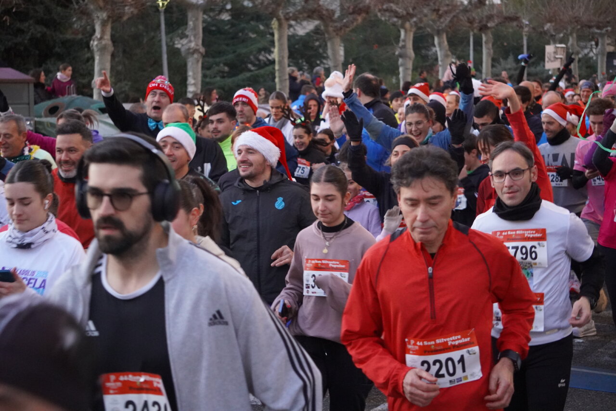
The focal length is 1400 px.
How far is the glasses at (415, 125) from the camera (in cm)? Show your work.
Opposite edges: (405, 125), (424, 124)
True size ~ 12.7 cm
Size in the image = sqrt((424 - 405)**2 + (125 - 124)**2) = 19 px
Depth = focal length * true size / size in the image = 1400 * 12.7 / 19 = 935.8 cm
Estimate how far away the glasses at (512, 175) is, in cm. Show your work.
Opposite edges: (491, 174), (530, 169)
True size ~ 15.2 cm
Size in the image = sqrt((530 - 491)**2 + (174 - 169)**2) = 39 px
Depth = focal length * true size / size in the image = 1400 * 15.2 / 39 = 545.6 cm
